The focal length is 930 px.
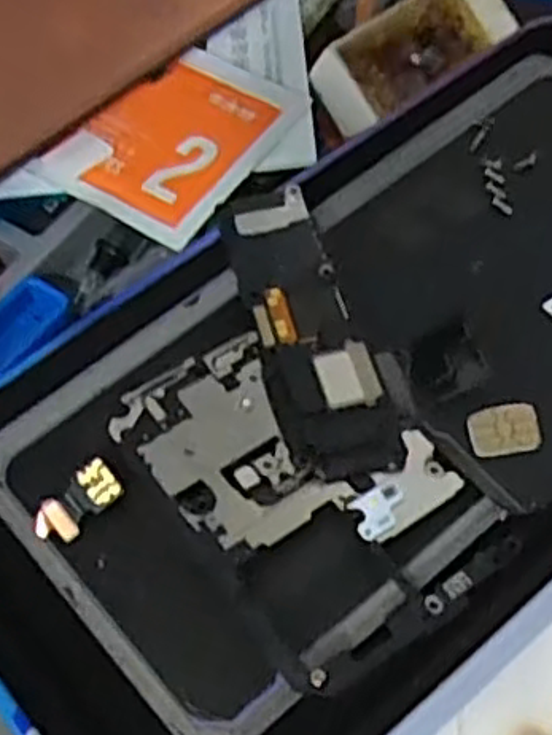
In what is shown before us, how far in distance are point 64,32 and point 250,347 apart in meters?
0.100

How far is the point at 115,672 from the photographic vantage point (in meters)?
0.150

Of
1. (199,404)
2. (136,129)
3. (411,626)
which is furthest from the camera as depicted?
(136,129)

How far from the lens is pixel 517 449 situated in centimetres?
16.4

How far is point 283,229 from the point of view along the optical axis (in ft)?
0.630

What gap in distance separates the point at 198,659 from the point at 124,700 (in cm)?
1.3

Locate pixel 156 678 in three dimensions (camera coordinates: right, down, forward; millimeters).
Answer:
(-19, 51, 149)

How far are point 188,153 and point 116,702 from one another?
11.7 cm

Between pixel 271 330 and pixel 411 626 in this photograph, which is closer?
pixel 411 626

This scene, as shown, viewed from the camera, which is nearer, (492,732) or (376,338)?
(492,732)

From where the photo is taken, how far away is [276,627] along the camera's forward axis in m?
0.149

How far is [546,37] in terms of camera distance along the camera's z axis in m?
0.223

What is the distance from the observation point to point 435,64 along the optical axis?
8.99 inches

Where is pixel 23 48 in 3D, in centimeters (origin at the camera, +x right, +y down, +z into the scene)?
(-6.0, -7.5, 22.5)

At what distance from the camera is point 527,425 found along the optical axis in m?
0.166

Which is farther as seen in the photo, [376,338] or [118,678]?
[376,338]

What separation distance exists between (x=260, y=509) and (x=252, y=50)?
120 millimetres

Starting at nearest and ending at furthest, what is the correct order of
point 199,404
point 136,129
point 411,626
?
point 411,626 < point 199,404 < point 136,129

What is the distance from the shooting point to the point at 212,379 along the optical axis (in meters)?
0.175

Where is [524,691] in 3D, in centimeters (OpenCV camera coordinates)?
(4.1, 5.4, 15.2)

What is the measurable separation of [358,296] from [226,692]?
0.262ft

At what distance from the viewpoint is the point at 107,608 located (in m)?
0.156
